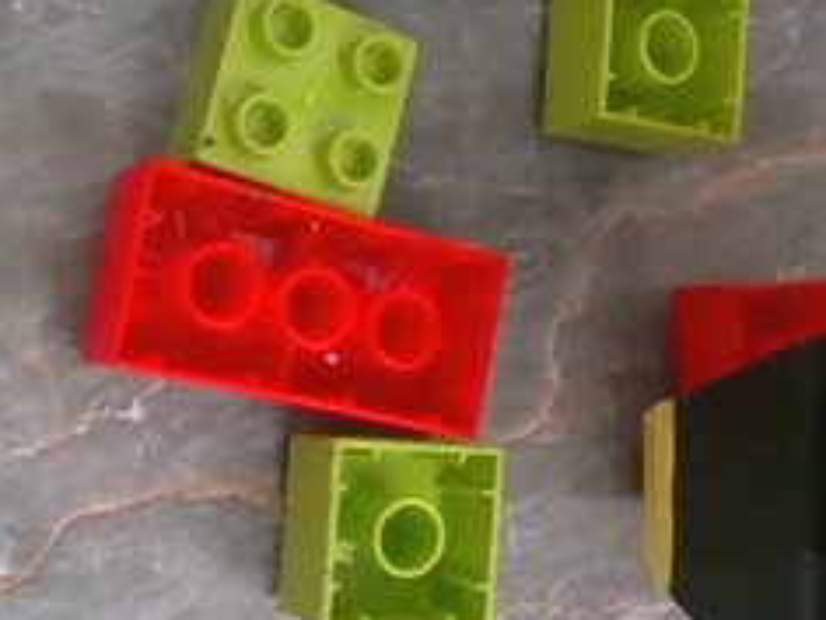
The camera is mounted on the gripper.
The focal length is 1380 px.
Prompt: Someone named the side of the small green brick seen at (x=645, y=22) that the yellow-green lego seen at (x=295, y=92) is on and got it wrong. Which side did they name, left or right?
Response: right

Prompt: If I exchange the positions of the yellow-green lego seen at (x=295, y=92) and the small green brick seen at (x=645, y=22), which way does the yellow-green lego seen at (x=295, y=92) travel in this photo, right or left?
Response: right

